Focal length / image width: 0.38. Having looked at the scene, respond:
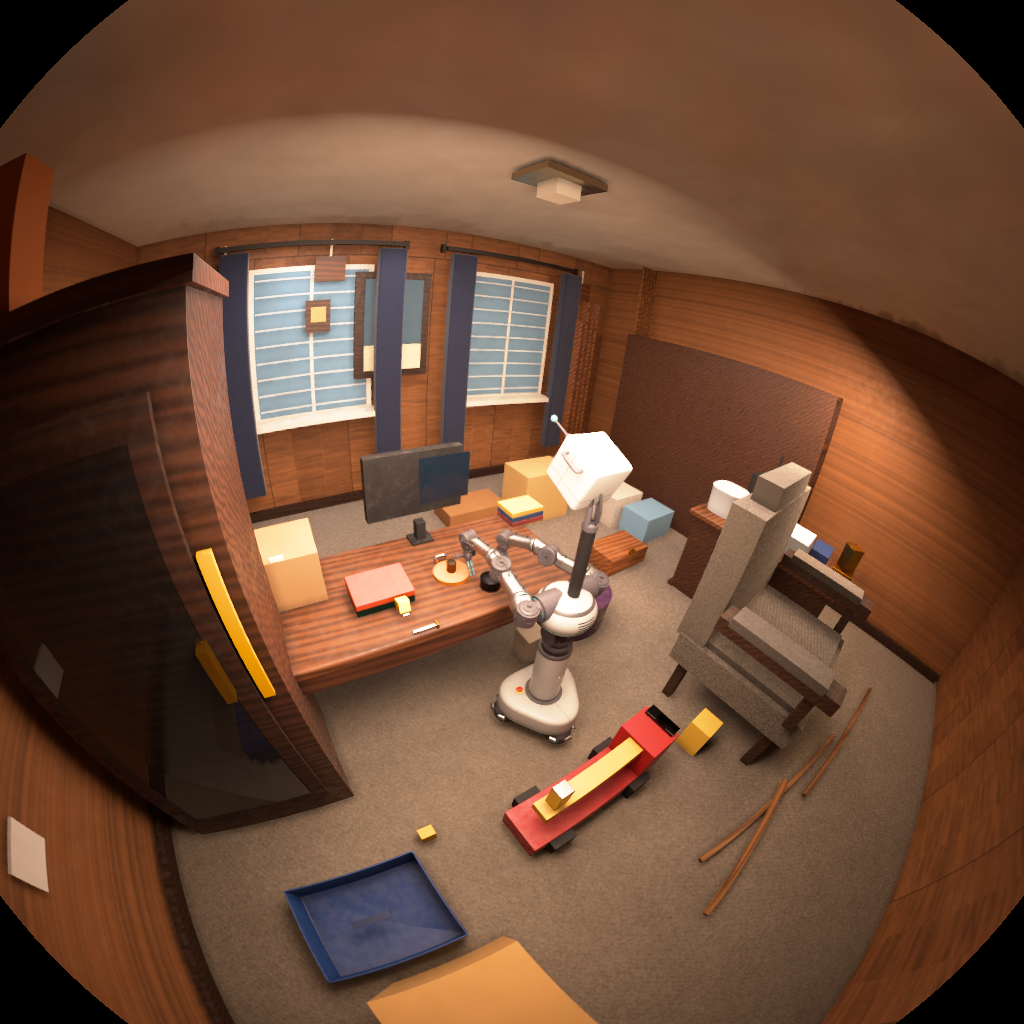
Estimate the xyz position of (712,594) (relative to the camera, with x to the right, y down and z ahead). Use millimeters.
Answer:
(956, 393, 1641)

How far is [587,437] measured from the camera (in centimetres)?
118.4

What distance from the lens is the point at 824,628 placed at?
1784mm

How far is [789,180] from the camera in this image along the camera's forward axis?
31.99 inches

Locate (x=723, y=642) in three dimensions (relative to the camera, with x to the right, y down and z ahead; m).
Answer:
(1.093, 0.674, 1.709)

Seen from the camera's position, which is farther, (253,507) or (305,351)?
(253,507)

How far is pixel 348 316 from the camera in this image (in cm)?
281.8

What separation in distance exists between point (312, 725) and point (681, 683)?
2082mm

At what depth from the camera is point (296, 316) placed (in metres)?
2.560

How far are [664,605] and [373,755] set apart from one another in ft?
7.504

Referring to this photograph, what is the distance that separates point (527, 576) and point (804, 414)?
2.637 m

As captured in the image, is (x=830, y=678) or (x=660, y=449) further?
(x=660, y=449)

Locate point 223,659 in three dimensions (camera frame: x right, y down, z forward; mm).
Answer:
(-703, 360, 708)

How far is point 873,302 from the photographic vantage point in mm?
1679

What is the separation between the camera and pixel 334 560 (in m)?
1.728

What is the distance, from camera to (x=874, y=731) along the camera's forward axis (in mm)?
1555

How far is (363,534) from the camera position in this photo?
127.02 inches

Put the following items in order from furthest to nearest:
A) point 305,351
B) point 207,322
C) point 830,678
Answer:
point 305,351 → point 830,678 → point 207,322

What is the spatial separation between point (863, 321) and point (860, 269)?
49.87 inches

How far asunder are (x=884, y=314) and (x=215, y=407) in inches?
162.39

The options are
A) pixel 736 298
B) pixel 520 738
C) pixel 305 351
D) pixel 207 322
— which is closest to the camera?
pixel 207 322

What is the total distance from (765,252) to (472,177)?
77.52 inches
